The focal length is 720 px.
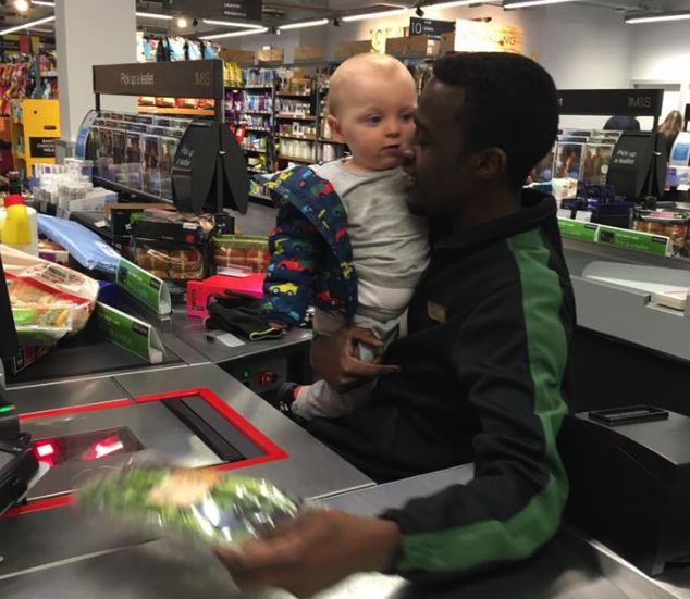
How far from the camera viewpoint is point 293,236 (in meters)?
1.49

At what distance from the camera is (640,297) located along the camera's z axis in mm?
2947

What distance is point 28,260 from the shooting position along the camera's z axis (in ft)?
6.51

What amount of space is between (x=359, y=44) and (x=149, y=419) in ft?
34.7

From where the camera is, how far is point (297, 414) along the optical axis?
1.71 m

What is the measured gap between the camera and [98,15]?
18.6 ft

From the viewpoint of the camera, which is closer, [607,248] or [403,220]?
[403,220]

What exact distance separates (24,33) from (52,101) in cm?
1451

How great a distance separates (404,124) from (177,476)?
0.91 meters

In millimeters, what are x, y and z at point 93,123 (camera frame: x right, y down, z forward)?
(-1560, -1092, 4457)

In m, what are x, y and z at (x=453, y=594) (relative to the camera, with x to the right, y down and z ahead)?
(0.14, 0.38, 0.92)

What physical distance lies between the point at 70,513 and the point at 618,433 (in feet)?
2.75

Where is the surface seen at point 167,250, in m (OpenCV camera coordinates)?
(-0.64, -0.18, 2.60)

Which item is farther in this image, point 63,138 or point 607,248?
point 63,138

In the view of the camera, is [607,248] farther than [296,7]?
No

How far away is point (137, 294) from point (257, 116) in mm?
11368

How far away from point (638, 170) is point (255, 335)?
291cm

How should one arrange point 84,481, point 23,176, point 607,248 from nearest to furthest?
1. point 84,481
2. point 607,248
3. point 23,176

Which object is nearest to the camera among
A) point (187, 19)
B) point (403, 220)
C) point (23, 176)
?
point (403, 220)

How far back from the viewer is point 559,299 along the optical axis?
3.61 ft

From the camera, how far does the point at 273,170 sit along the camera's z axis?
12.8m

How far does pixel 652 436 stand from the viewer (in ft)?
3.21

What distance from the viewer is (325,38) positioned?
1625cm
